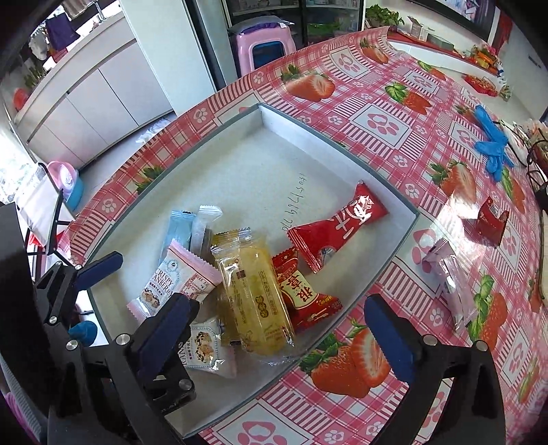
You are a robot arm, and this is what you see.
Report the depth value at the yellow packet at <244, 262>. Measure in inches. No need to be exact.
6 inches
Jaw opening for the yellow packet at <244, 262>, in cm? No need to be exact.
4 centimetres
